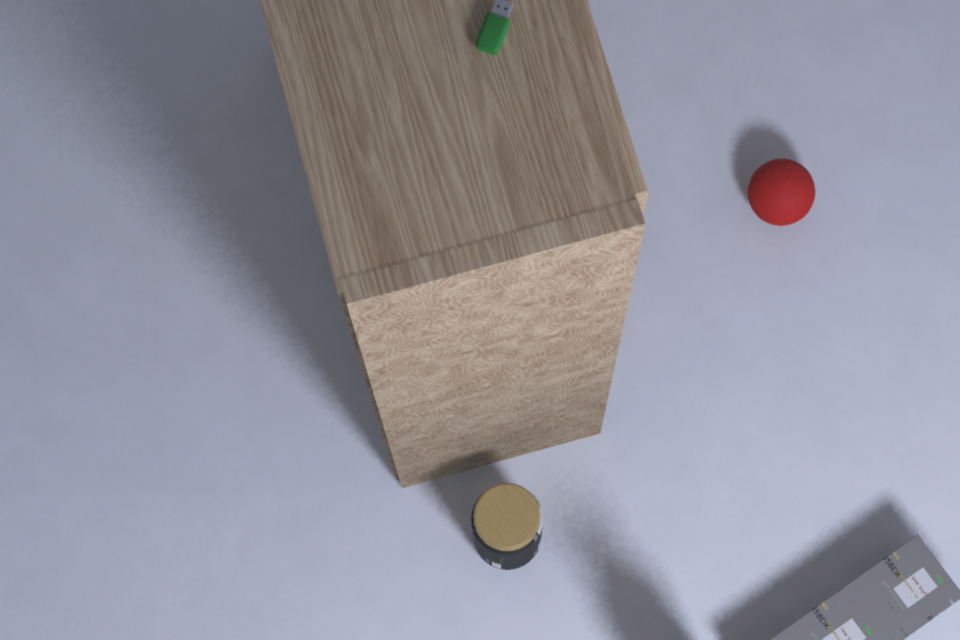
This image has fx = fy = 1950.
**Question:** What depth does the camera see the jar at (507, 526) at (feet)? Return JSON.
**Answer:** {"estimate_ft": 5.8}

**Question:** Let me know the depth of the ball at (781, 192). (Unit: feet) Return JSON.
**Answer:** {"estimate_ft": 6.2}

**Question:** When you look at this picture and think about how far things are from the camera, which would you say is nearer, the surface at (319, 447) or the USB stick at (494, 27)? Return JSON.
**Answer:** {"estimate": "USB stick at (494, 27)"}

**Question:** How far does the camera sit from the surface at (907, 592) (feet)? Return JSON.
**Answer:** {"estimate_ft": 5.9}

